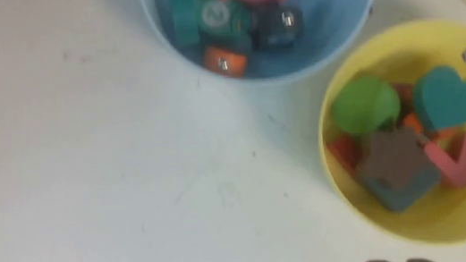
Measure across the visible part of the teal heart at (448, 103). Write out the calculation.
Real size: about 3.3 cm
Edges: (448, 66), (448, 127)
Apparent size = 127 - 66 = 61 px
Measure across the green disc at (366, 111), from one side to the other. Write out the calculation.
Real size: about 3.1 cm
Edges: (353, 79), (374, 130)
Apparent size = sqrt((374 - 353)^2 + (130 - 79)^2) = 55 px
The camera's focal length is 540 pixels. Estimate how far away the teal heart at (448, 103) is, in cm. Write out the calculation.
Depth = focal length * real size / apparent size = 540 * 3.3 / 61 = 29.2 cm
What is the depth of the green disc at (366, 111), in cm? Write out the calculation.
Depth = focal length * real size / apparent size = 540 * 3.1 / 55 = 30.4 cm
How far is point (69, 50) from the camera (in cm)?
33.2
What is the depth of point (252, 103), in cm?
32.9
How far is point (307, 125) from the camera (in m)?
0.328
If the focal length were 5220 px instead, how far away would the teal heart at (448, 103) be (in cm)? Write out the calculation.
Depth = focal length * real size / apparent size = 5220 * 3.3 / 61 = 282.4 cm
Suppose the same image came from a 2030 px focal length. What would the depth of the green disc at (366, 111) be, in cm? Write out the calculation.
Depth = focal length * real size / apparent size = 2030 * 3.1 / 55 = 114.4 cm
